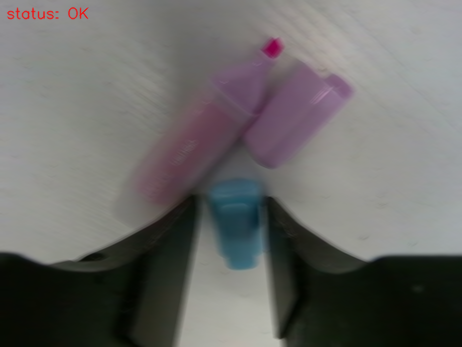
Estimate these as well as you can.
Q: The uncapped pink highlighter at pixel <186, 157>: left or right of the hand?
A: left
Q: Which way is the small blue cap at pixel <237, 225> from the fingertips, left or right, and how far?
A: right 4 mm
